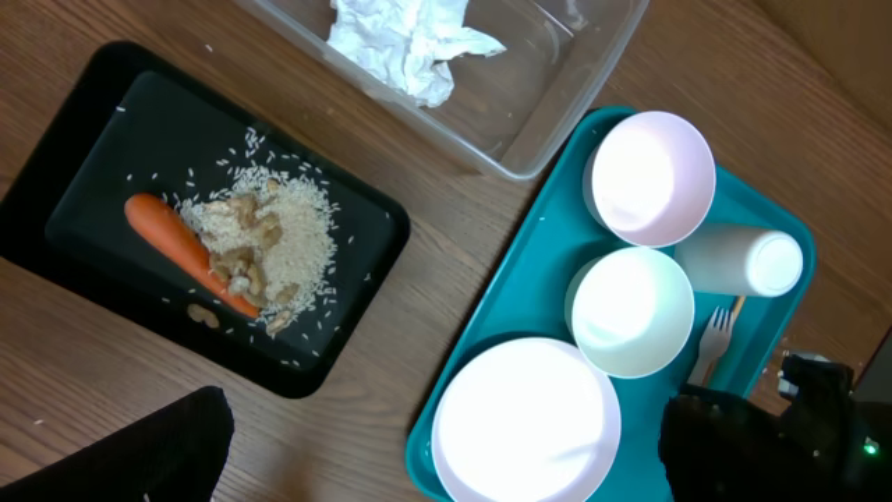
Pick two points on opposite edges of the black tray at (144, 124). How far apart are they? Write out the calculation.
Real span ≈ 20.0 cm
Opposite edges: (142, 324), (264, 122)
Span in pixels = √((264 − 142)² + (324 − 122)²) = 236 px
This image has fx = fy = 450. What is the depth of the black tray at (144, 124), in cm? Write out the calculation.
Distance = focal length × real span / span in pixels = 450 × 20.0 / 236 = 38.1 cm
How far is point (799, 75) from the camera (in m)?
0.470
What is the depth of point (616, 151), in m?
0.424
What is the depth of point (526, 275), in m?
0.437
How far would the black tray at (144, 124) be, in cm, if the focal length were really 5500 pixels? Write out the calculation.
Distance = focal length × real span / span in pixels = 5500 × 20.0 / 236 = 466.1 cm
